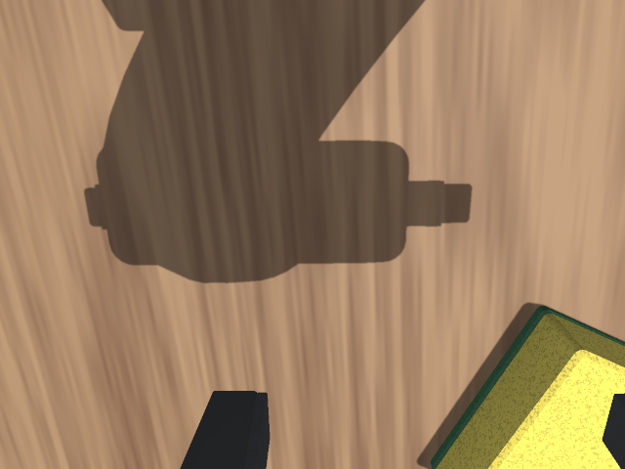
Q: lateral offset of the sponge from the end effector's fingertips. Right 6.4 cm.
how far r the fingers from the spot at pixel (517, 106) Approximately 14.0 cm.
how far is the spot at pixel (371, 51) away from the gripper tips Approximately 13.7 cm.
How far must the end effector move forward until its tips are level with the sponge? Approximately 8.2 cm.
how far do I still have to push forward to be even with the spot at pixel (29, 326) Approximately 11.6 cm.
Does the spot at pixel (29, 326) appear on the left or right relative to the tool tip? Left.
